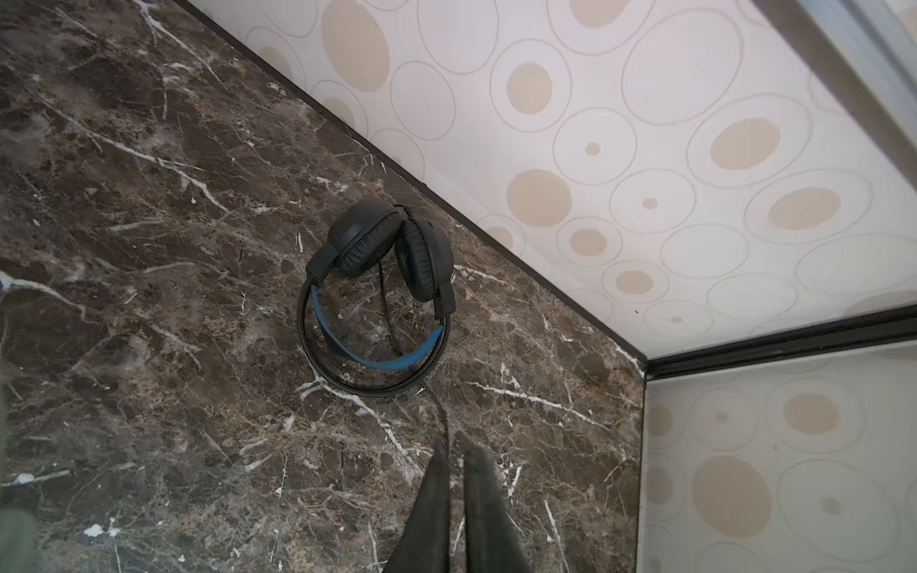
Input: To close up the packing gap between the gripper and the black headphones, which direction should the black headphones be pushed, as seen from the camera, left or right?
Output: right
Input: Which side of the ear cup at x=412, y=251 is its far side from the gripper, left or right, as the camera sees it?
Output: left
